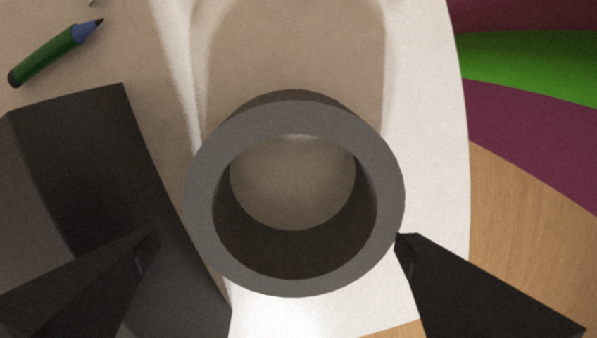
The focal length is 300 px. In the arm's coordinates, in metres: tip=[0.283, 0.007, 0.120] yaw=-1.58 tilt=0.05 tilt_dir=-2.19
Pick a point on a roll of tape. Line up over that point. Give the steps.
Roll of tape: pixel (301, 251)
Going straight down, the gripper lands at: (277, 174)
Error right in the image ≈ 0.013 m
Error up in the image ≈ -0.039 m
Image right, in the arm's axes = (cos(yaw), sin(yaw)) = (cos(-1.58), sin(-1.58)) = (-0.009, -1.000)
Image up, in the arm's axes = (-sin(yaw), cos(yaw)) = (1.000, -0.009)
Move = error right × image right + error up × image up = 0.013 × (-0.009, -1.000) + (-0.039) × (1.000, -0.009) = (-0.039, -0.013) m
Goal = tip + move = (0.283, 0.007) + (-0.039, -0.013) = (0.244, -0.006) m
Length of the move = √((-0.039)² + (-0.013)²) = 0.041 m
Already lined up (within 0.02 m)? 0.041 ≥ 0.02, so no
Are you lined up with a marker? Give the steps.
Marker: pixel (51, 52)
Going straight down, the gripper lands at: (277, 174)
Error right in the image ≈ -0.140 m
Error up in the image ≈ 0.087 m
Image right, in the arm's axes = (cos(yaw), sin(yaw)) = (cos(-1.58), sin(-1.58)) = (-0.009, -1.000)
Image up, in the arm's axes = (-sin(yaw), cos(yaw)) = (1.000, -0.009)
Move = error right × image right + error up × image up = -0.140 × (-0.009, -1.000) + 0.087 × (1.000, -0.009) = (0.088, 0.139) m
Goal = tip + move = (0.283, 0.007) + (0.088, 0.139) = (0.371, 0.146) m
Length of the move = √(0.088² + 0.139²) = 0.165 m
Lined up (within 0.02 m)? 0.165 ≥ 0.02, so no
